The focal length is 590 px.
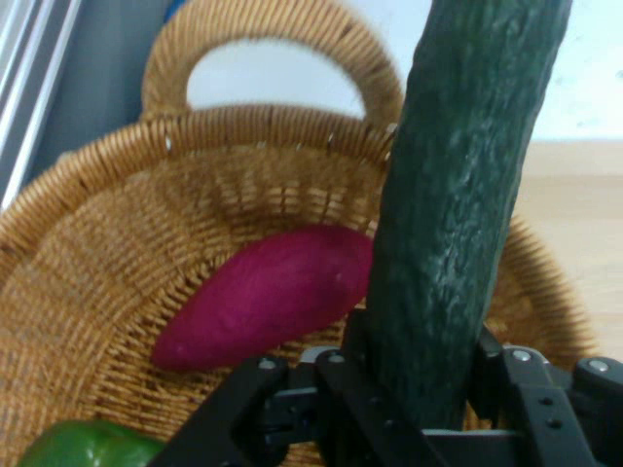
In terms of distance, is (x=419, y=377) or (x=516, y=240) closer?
(x=419, y=377)

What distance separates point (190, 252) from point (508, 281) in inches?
5.72

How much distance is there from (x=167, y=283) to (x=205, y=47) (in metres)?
0.121

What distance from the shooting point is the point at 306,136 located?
248 millimetres

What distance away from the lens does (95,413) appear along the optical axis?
0.910 ft

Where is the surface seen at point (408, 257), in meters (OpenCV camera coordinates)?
(0.023, 0.006, 0.141)

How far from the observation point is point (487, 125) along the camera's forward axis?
0.429 feet

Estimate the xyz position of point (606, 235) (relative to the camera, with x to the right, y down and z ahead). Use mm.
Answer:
(149, 2, 301)

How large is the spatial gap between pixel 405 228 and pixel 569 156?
0.729ft

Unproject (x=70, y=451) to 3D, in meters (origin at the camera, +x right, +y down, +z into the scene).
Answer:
(-0.097, 0.088, 0.239)

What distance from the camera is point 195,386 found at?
28.9 cm

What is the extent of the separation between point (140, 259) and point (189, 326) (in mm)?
42

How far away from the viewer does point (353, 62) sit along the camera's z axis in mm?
210

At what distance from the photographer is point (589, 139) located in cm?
32.9

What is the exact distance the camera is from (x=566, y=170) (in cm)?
31.9

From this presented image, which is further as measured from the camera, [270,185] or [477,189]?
[270,185]

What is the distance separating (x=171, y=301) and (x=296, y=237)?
0.245 feet

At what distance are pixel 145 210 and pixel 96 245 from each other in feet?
0.087

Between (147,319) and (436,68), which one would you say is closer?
(436,68)

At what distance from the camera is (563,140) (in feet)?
1.090

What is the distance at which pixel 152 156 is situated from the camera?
0.254 m
